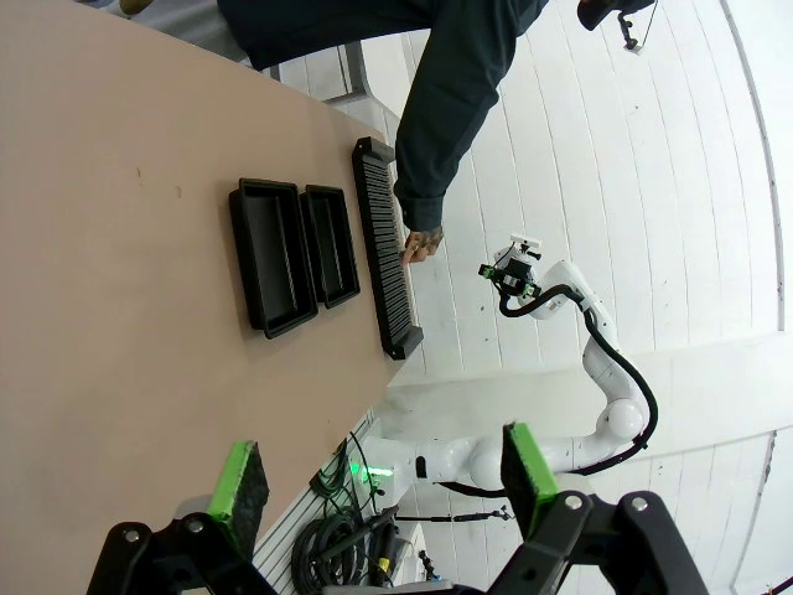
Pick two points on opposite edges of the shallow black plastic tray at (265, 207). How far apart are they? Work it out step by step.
True size: about 19.2 cm
Edge pixels: (260, 179), (285, 331)
Size in the image = sqrt((285 - 260)^2 + (331 - 179)^2) = 154 px
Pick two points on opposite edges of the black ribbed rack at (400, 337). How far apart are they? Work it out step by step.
True size: about 47.7 cm
Edge pixels: (370, 138), (404, 359)
Size in the image = sqrt((404 - 370)^2 + (359 - 138)^2) = 224 px
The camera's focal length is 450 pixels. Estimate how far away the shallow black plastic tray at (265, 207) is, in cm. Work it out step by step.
Distance from the camera = focal length * true size / size in the image = 450 * 19.2 / 154 = 56.1 cm
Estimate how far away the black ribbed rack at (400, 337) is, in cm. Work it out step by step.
Distance from the camera = focal length * true size / size in the image = 450 * 47.7 / 224 = 95.8 cm
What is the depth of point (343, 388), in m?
0.746
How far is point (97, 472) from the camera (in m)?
0.283
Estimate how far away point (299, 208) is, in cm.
60.8
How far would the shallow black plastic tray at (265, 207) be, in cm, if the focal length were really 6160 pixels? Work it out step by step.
Distance from the camera = focal length * true size / size in the image = 6160 * 19.2 / 154 = 768.0 cm
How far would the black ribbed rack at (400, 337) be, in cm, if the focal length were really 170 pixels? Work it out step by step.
Distance from the camera = focal length * true size / size in the image = 170 * 47.7 / 224 = 36.2 cm
